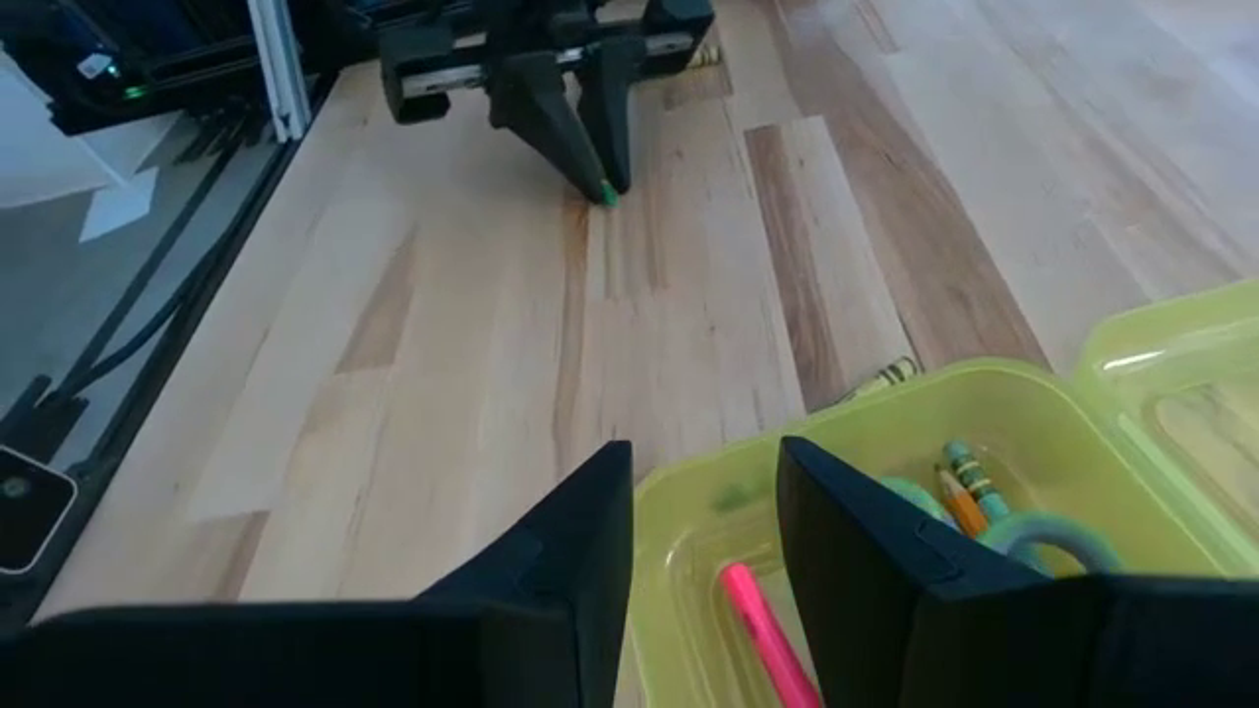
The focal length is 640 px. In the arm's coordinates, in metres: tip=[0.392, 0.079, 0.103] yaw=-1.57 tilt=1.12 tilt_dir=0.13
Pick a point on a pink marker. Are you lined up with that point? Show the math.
Pink marker: at (783, 669)
Where the gripper would land if lowered vertically: (766, 647)
Error right in the picture ~ 0.004 m
Error up in the picture ~ -0.006 m
Picture right, in the arm's axes = (cos(yaw), sin(yaw)) = (cos(-1.57), sin(-1.57)) = (0.001, -1.000)
Picture up, in the arm's axes = (-sin(yaw), cos(yaw)) = (1.000, 0.001)
Move = error right * picture right + error up * picture up = 0.004 * (0.001, -1.000) + (-0.006) * (1.000, 0.001) = (-0.006, -0.004) m
Target = tip + move = (0.392, 0.079) + (-0.006, -0.004) = (0.386, 0.075) m
Distance to move = sqrt((-0.006)**2 + (-0.004)**2) = 0.007 m
Lined up (within 0.02 m)? 0.007 < 0.02, so yes
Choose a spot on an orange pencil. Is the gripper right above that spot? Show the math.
Orange pencil: at (964, 510)
Where the gripper would land if lowered vertically: (766, 647)
Error right in the picture ~ 0.064 m
Error up in the picture ~ 0.035 m
Picture right, in the arm's axes = (cos(yaw), sin(yaw)) = (cos(-1.57), sin(-1.57)) = (0.001, -1.000)
Picture up, in the arm's axes = (-sin(yaw), cos(yaw)) = (1.000, 0.001)
Move = error right * picture right + error up * picture up = 0.064 * (0.001, -1.000) + 0.035 * (1.000, 0.001) = (0.035, -0.064) m
Target = tip + move = (0.392, 0.079) + (0.035, -0.064) = (0.427, 0.015) m
Distance to move = sqrt(0.035**2 + (-0.064)**2) = 0.073 m
Lined up (within 0.02 m)? 0.073 >= 0.02, so no
